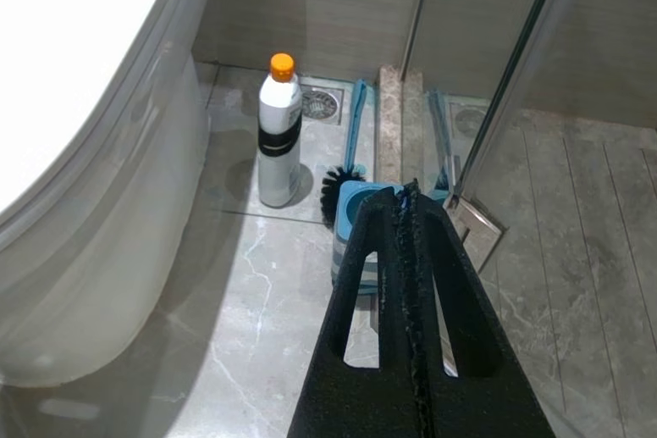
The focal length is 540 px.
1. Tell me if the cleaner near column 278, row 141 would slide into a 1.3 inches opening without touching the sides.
No.
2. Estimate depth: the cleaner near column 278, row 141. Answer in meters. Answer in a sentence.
The estimated depth of the cleaner near column 278, row 141 from the camera is 0.800 meters.
